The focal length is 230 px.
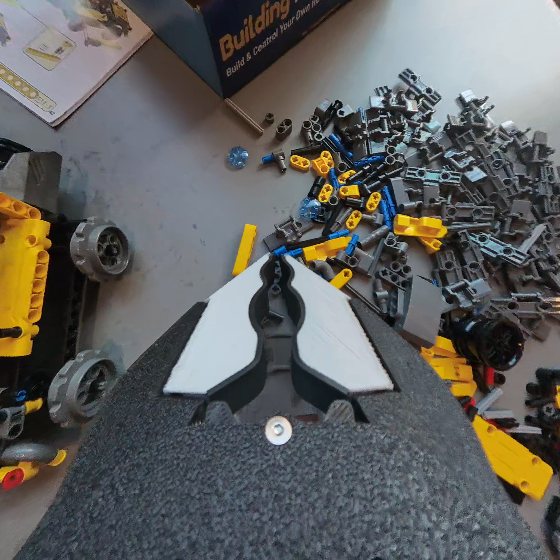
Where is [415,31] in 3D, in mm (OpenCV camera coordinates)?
(116, -214, 202)

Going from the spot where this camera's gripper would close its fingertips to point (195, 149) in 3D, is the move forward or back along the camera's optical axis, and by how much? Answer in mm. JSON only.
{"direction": "forward", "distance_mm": 28}

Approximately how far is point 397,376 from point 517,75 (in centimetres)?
29.1

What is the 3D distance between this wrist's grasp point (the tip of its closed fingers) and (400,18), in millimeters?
242

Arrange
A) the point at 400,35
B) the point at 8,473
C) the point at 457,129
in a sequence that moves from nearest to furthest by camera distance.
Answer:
the point at 8,473 → the point at 457,129 → the point at 400,35

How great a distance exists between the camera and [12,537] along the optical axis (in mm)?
140

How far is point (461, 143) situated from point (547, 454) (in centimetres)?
22.1

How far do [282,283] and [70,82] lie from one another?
0.23 m

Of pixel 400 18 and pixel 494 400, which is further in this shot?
pixel 400 18

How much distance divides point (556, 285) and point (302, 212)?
0.18 meters

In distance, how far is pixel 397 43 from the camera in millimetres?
200

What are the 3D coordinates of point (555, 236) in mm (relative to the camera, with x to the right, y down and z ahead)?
(198, -32, 169)

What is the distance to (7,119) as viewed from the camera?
179 millimetres

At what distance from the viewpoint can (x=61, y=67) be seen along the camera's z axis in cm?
18.5

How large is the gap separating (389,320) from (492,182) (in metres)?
0.12

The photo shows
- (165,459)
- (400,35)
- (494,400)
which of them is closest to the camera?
(165,459)

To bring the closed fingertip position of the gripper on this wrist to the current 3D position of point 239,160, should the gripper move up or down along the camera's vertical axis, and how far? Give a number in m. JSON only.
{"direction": "up", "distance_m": 0.077}

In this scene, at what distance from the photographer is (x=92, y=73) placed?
0.18m

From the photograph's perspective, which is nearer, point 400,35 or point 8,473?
point 8,473

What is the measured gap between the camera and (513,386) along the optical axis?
16.2 cm

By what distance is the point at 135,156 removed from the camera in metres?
0.18

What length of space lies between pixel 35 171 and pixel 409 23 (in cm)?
30.5

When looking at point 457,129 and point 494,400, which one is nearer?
point 494,400

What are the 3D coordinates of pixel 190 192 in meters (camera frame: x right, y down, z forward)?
(-0.067, -0.066, 0.176)

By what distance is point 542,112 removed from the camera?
0.19m

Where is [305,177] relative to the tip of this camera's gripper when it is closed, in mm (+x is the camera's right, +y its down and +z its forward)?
(20, -65, 28)

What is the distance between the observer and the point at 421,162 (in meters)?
0.18
